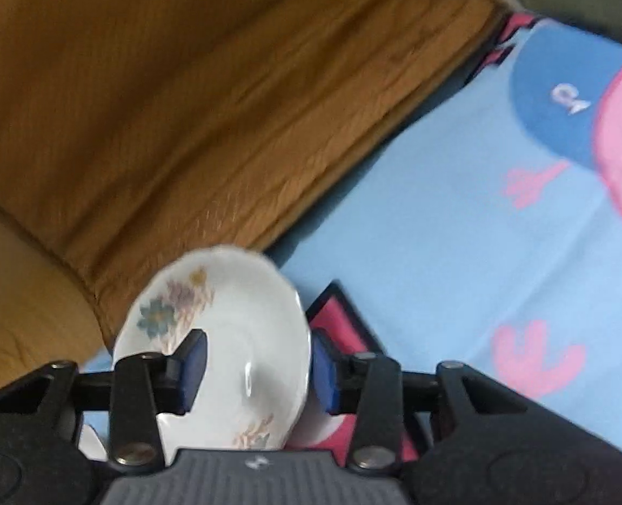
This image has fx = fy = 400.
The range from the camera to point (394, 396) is 7.6cm.
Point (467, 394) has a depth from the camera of 7.8cm.
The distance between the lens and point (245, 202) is 24.6cm.
